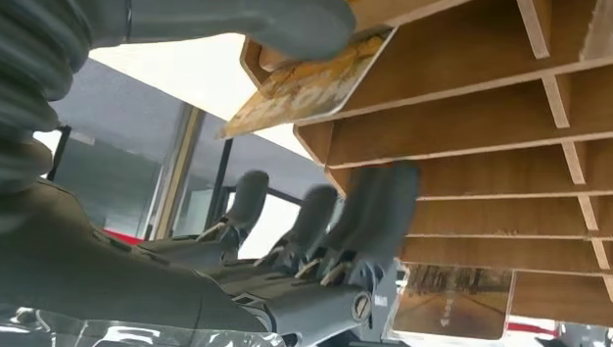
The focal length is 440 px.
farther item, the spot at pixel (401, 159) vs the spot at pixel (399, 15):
spot at pixel (401, 159)
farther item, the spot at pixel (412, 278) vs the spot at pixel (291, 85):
spot at pixel (412, 278)
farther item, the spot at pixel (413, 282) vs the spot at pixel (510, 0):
spot at pixel (413, 282)
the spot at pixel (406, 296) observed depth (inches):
7.9
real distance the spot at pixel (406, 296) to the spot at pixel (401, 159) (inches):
3.1
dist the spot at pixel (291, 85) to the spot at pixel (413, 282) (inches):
4.8
